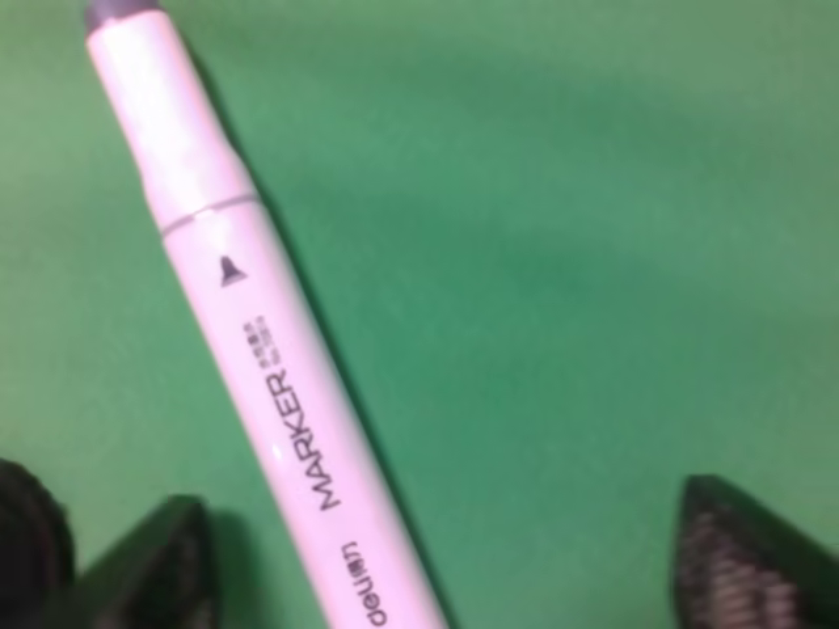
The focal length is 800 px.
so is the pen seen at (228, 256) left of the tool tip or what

Yes.

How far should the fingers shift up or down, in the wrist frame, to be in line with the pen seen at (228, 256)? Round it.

The up/down offset of the pen seen at (228, 256) from the tool axis, in the gripper's own frame, is 4 centimetres up.

